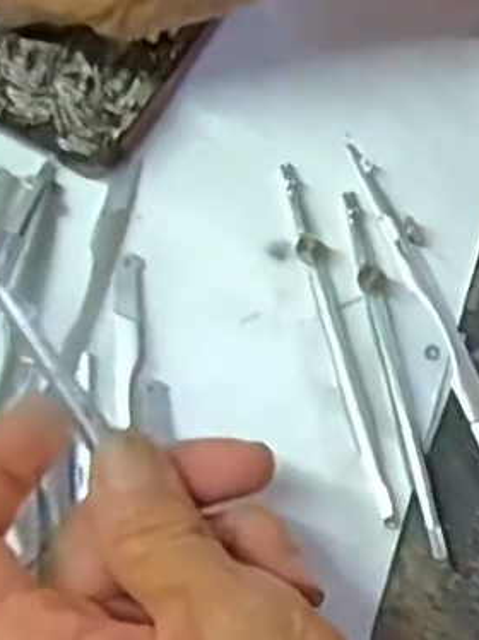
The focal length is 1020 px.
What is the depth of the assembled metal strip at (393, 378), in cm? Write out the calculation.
Opposite edges: (349, 191), (447, 563)
Real size ≈ 9.9 cm
Apparent size = √((447 − 349)² + (563 − 191)²) = 385 px
Distance from the camera = focal length × real size / apparent size = 1020 × 9.9 / 385 = 26.2 cm
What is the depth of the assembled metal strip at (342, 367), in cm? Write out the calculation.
Opposite edges: (282, 165), (396, 522)
Real size ≈ 9.8 cm
Apparent size = √((396 − 282)² + (522 − 165)²) = 375 px
Distance from the camera = focal length × real size / apparent size = 1020 × 9.8 / 375 = 26.7 cm
